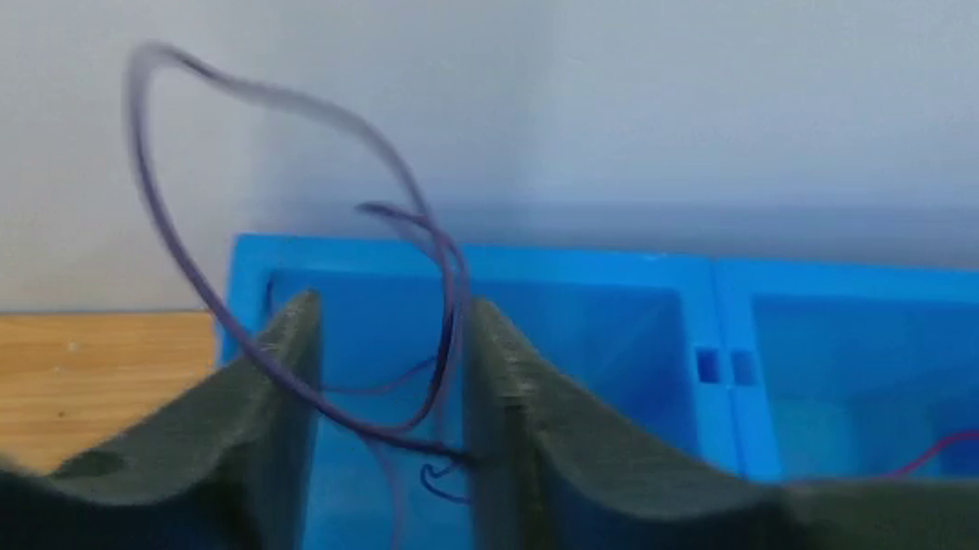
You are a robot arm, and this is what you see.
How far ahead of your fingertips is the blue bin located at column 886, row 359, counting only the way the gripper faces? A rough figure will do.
~6 cm
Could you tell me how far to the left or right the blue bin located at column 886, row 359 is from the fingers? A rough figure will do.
right: 18 cm
